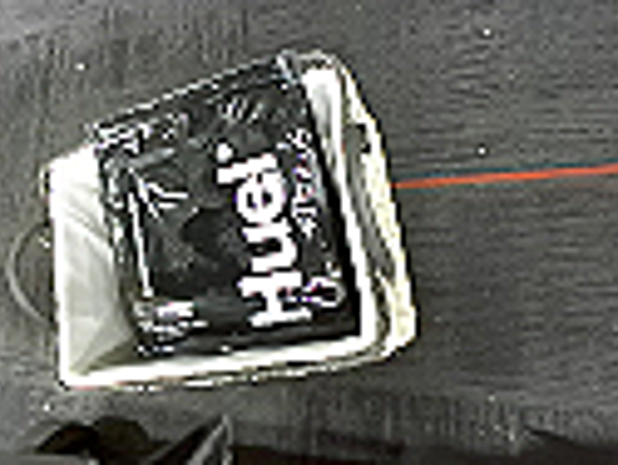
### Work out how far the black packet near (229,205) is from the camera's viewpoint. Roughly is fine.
Approximately 43 cm

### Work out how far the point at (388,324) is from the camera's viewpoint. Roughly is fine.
Approximately 37 cm

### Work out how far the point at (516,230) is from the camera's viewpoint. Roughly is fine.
Approximately 48 cm

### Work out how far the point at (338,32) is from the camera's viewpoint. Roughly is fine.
Approximately 60 cm

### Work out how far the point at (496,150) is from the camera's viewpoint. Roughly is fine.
Approximately 50 cm

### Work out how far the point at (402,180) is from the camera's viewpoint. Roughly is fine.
Approximately 54 cm

